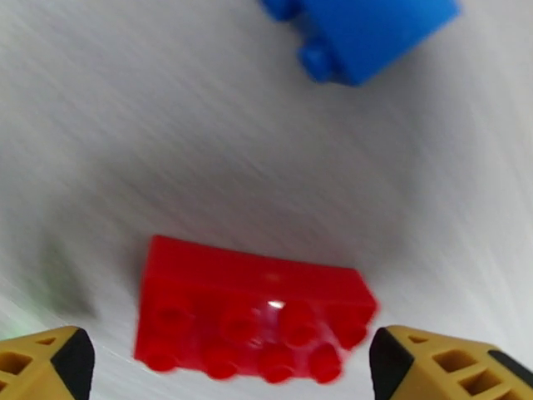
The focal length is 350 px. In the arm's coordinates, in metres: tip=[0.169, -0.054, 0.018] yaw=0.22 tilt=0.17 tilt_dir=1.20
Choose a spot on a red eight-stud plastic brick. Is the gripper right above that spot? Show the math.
Red eight-stud plastic brick: at (251, 320)
Spot straight below the gripper: (228, 359)
Error right in the image ~ 0.005 m
Error up in the image ~ 0.020 m
Image right, in the arm's axes = (cos(yaw), sin(yaw)) = (cos(0.22), sin(0.22)) = (0.976, 0.218)
Image up, in the arm's axes = (-sin(yaw), cos(yaw)) = (-0.218, 0.976)
Move = error right * image right + error up * image up = 0.005 * (0.976, 0.218) + 0.020 * (-0.218, 0.976) = (0.001, 0.021) m
New position = tip + move = (0.169, -0.054) + (0.001, 0.021) = (0.170, -0.033) m
Distance to move = sqrt(0.001**2 + 0.021**2) = 0.021 m
Lined up (within 0.02 m)? 0.021 >= 0.02, so no
